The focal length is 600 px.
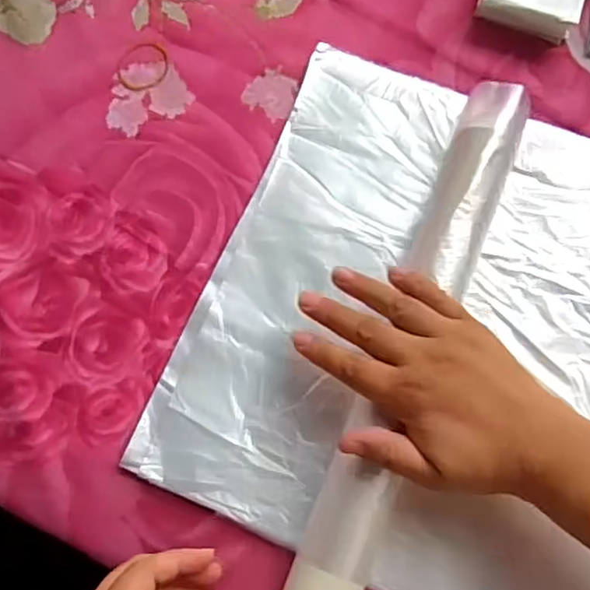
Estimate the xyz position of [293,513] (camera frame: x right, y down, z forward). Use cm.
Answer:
(-0.1, 12.7, 34.7)

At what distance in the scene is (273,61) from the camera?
0.429 m

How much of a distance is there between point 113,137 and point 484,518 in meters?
0.340

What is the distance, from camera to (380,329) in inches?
12.73

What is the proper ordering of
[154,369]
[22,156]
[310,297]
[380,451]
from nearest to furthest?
1. [380,451]
2. [310,297]
3. [154,369]
4. [22,156]

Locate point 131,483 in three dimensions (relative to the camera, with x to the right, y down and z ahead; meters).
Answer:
(-0.100, 0.115, 0.363)

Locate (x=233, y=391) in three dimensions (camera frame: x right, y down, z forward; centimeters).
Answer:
(-3.8, 5.9, 36.7)

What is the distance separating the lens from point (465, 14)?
430 millimetres

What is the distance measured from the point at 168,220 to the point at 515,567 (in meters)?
0.296

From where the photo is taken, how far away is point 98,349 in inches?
15.11

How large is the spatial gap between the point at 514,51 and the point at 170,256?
277 millimetres

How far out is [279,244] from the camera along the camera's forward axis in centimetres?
38.7

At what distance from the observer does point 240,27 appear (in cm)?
43.9

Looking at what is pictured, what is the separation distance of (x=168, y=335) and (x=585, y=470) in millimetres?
246

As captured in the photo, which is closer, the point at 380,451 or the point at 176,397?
the point at 380,451

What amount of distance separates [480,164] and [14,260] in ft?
1.004

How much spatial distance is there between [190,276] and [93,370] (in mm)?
86

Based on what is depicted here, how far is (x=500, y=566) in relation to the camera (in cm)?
33.2

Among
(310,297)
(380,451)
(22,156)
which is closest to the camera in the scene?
(380,451)

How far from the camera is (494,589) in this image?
33.1cm

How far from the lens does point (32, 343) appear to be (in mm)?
385

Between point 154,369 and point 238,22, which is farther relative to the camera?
point 238,22

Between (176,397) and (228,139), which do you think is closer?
(176,397)
